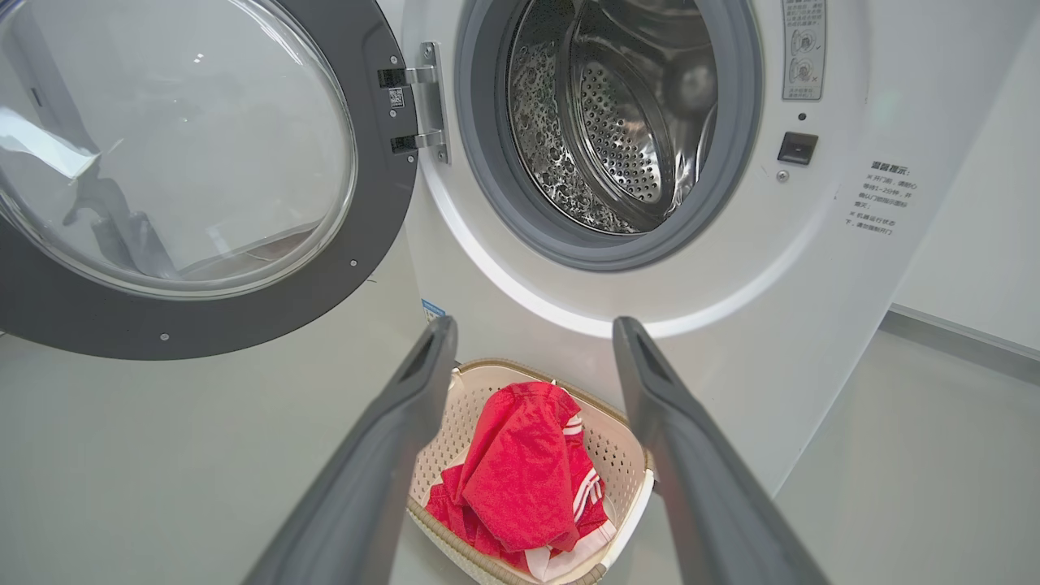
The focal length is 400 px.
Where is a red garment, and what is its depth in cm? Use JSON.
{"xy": [517, 500], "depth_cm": 45.8}
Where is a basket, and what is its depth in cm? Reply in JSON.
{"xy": [622, 464], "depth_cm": 49.7}
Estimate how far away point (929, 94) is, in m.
0.222
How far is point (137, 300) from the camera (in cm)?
35.9
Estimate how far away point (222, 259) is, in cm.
37.5
